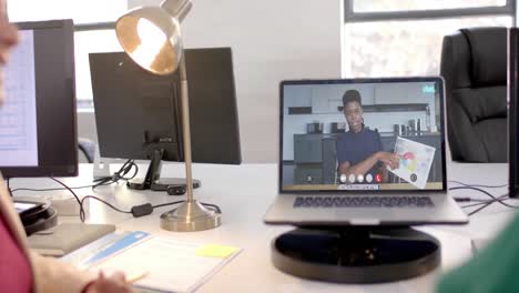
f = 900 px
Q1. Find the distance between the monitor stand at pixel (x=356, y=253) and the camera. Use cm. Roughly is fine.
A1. approx. 181 cm

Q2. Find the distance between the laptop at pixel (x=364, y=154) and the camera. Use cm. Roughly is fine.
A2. approx. 198 cm

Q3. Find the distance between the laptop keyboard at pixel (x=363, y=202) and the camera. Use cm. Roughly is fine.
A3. approx. 191 cm

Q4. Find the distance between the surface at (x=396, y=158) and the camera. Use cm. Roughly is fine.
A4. approx. 197 cm

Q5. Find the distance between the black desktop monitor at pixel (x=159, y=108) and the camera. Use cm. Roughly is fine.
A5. approx. 258 cm

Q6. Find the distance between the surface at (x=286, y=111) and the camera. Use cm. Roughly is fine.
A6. approx. 203 cm

